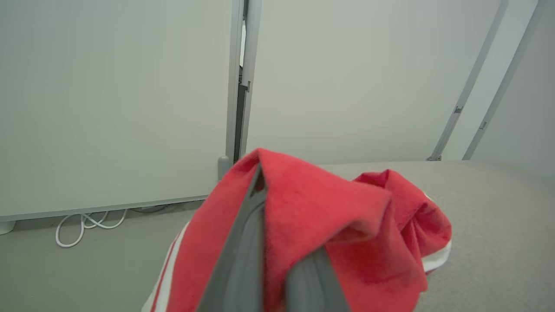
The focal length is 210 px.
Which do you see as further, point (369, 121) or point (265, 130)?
point (369, 121)

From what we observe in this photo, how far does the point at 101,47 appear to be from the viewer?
494 mm

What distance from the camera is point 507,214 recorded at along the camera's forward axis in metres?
0.385

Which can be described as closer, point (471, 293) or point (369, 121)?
point (471, 293)

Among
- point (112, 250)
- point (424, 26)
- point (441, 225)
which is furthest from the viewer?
point (424, 26)

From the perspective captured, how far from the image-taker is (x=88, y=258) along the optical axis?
0.588 metres

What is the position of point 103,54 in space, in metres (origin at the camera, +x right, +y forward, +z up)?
(-0.421, 0.502, 0.247)

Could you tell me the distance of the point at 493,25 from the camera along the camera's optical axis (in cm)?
84.2

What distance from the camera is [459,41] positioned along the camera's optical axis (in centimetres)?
84.7

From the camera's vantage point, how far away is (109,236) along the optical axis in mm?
667

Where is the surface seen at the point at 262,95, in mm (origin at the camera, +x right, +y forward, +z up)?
(-44, 691, 195)

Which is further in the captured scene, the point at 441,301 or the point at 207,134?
the point at 207,134

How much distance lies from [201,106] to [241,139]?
0.173 m

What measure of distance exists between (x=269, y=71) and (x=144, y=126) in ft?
1.331

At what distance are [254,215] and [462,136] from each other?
53.90 inches

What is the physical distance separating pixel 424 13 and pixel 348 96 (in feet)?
1.299

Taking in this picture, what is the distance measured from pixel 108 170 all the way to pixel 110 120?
16.1 centimetres

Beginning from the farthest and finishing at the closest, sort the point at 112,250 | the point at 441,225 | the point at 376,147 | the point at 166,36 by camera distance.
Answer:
the point at 376,147, the point at 112,250, the point at 166,36, the point at 441,225

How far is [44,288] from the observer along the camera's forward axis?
495 millimetres

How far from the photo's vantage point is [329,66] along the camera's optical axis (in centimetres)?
71.7

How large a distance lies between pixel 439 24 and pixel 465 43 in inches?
8.11

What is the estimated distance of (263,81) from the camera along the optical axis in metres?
0.671

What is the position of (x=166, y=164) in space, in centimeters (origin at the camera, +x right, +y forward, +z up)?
(-35.4, 68.4, -2.9)
